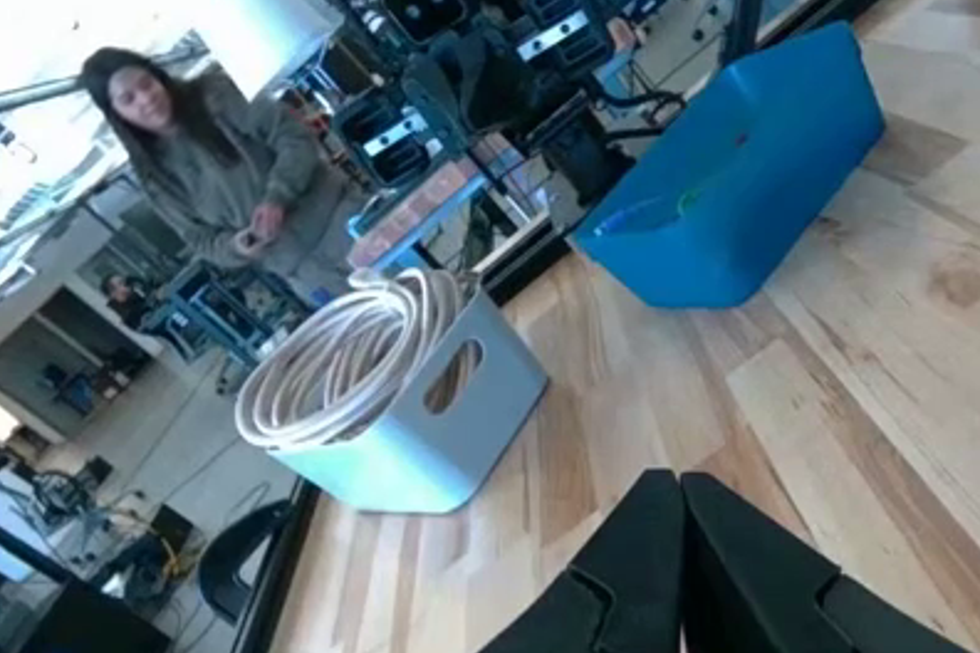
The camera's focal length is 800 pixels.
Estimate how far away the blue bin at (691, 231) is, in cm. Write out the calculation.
Actual size ≈ 20.1 cm
Edge pixels: (636, 294), (857, 47)
Apparent size = √((857 − 636)² + (294 − 47)²) = 331 px
Depth = focal length × actual size / apparent size = 800 × 20.1 / 331 = 48.6 cm
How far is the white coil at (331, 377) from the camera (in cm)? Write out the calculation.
Actual size ≈ 16.3 cm
Edge pixels: (263, 446), (438, 271)
Apparent size = √((438 − 263)² + (446 − 271)²) = 247 px
Depth = focal length × actual size / apparent size = 800 × 16.3 / 247 = 52.8 cm
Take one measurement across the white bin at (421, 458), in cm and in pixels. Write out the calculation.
Actual size ≈ 17.0 cm
Edge pixels: (342, 498), (530, 353)
Apparent size = √((530 − 342)² + (498 − 353)²) = 237 px
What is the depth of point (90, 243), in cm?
449.8
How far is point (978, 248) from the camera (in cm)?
36.2
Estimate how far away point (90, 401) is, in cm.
469.4
